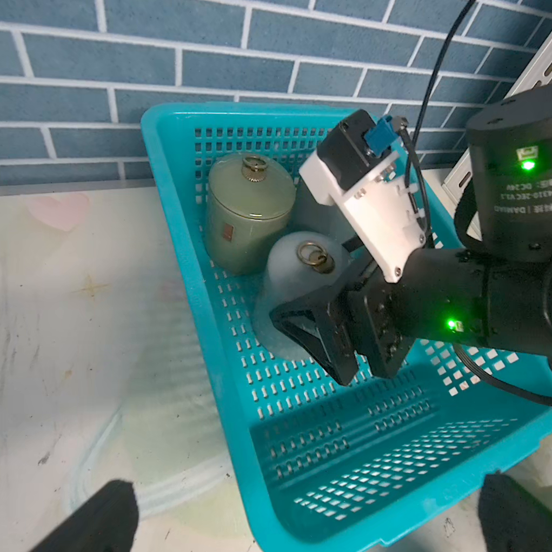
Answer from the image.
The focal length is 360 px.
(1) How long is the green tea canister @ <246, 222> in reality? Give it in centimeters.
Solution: 11.1 cm.
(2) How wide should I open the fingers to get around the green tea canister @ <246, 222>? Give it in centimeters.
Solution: 7.8 cm.
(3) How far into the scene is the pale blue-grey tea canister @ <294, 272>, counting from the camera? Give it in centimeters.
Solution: 28.5 cm.
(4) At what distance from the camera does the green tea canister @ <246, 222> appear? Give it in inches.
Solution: 12.6 in.
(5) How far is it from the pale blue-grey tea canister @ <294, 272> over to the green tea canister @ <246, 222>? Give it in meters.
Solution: 0.071 m.
